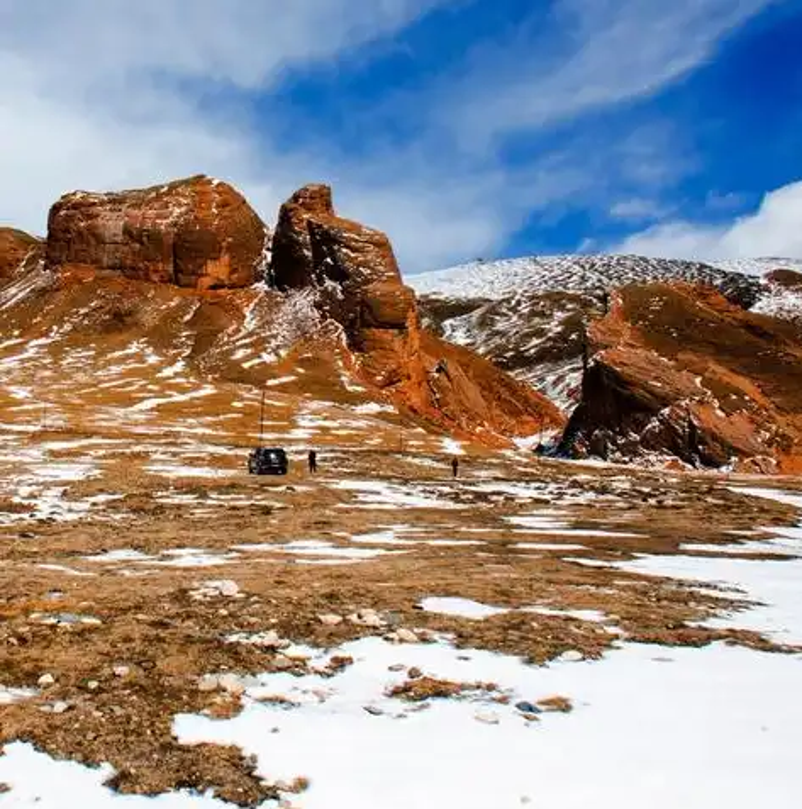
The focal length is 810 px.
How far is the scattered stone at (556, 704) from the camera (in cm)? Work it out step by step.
Opposite edges: (536, 702), (572, 704)
Physical size ≈ 38.3 cm
Apparent size = √((572 - 536)² + (704 - 702)²) = 36 px
Depth = focal length × physical size / apparent size = 810 × 38.3 / 36 = 861.7 cm
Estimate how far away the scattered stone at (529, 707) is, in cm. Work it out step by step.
Opposite edges: (515, 703), (541, 712)
Physical size ≈ 27.5 cm
Apparent size = √((541 - 515)² + (712 - 703)²) = 28 px
Depth = focal length × physical size / apparent size = 810 × 27.5 / 28 = 795.5 cm
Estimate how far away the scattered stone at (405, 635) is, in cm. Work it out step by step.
Opposite edges: (394, 635), (418, 637)
Physical size ≈ 32.1 cm
Apparent size = √((418 - 394)² + (637 - 635)²) = 24 px
Depth = focal length × physical size / apparent size = 810 × 32.1 / 24 = 1083.4 cm
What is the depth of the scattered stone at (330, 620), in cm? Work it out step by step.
Opposite edges: (318, 617), (343, 620)
Physical size ≈ 36.0 cm
Apparent size = √((343 - 318)² + (620 - 617)²) = 25 px
Depth = focal length × physical size / apparent size = 810 × 36.0 / 25 = 1166.4 cm
